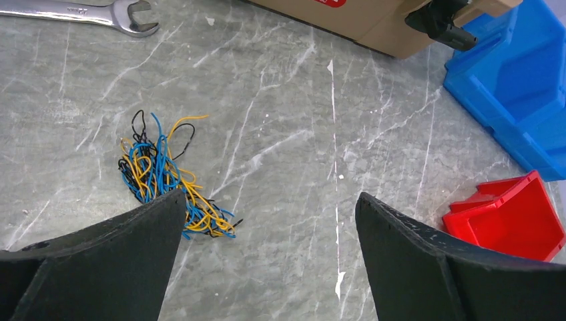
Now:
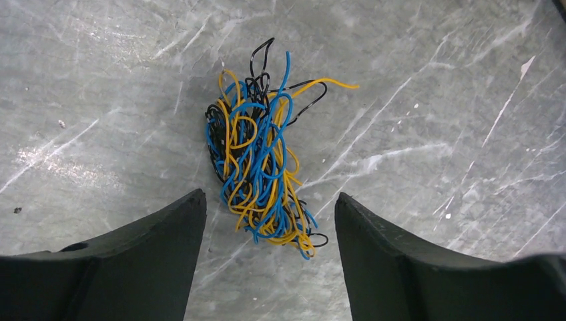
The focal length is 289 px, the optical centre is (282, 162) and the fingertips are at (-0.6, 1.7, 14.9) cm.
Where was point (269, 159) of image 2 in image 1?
[169, 177]
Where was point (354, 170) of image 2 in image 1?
[245, 170]
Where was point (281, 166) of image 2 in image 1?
[181, 179]
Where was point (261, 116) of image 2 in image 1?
[154, 155]
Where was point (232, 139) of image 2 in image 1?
[138, 173]
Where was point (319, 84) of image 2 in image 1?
[187, 126]
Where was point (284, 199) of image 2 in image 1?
[193, 200]
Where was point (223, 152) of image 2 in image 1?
[136, 183]
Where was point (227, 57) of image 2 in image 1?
[123, 134]
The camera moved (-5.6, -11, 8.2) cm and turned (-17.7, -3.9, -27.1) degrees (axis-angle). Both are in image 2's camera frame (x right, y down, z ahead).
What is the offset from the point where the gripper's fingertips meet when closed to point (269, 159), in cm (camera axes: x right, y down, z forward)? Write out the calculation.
Match in image 1: (169, 177)
Lens distortion: small
With the camera's turn undone = (169, 177) rotated by (17.7, 3.9, 27.1) degrees = (212, 39)
Shift in y = 39 - 159 = -120 px
Pixels from centre = 39 - 162 = -123 px
Depth = (focal length * move down - pixels from centre * move ahead) / shift = (289 * (-11) - (-123) * 8.2) / (-120) = (-3179 - (-1008.6)) / (-120) = -2170.4 / (-120) = 18.1 cm
Right of the camera = (x - centre x) * depth / focal length = (269 - 282) * 18.1 / 289 = -0.8 cm
Down from the camera = (y - centre y) * depth / focal length = (159 - 162) * 18.1 / 289 = -0.2 cm
From the fingertips = (right, down, depth) - fingertips = (-0.8, -0.2, 18.1) - (-0.6, 1.7, 14.9) = (-0.2, -1.9, 3.2) cm
Between the fingers? no
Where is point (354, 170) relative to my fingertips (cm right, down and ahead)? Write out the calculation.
Match in image 1: (245, 170)
Lens distortion: small
With the camera's turn undone = (245, 170) rotated by (17.7, 3.9, 27.1) degrees = (285, 68)
Shift in y = 68 - 170 = -102 px
Pixels from centre = 68 - 162 = -94 px
Depth = (focal length * move down - pixels from centre * move ahead) / shift = (289 * (-11) - (-94) * 8.2) / (-102) = (-3179 - (-770.8)) / (-102) = -2408.2 / (-102) = 23.6 cm
Right of the camera = (x - centre x) * depth / focal length = (354 - 282) * 23.6 / 289 = 5.9 cm
Down from the camera = (y - centre y) * depth / focal length = (170 - 162) * 23.6 / 289 = 0.7 cm
From the fingertips = (right, down, depth) - fingertips = (5.9, 0.7, 23.6) - (-0.6, 1.7, 14.9) = (6.5, -1.0, 8.7) cm
Between the fingers? no
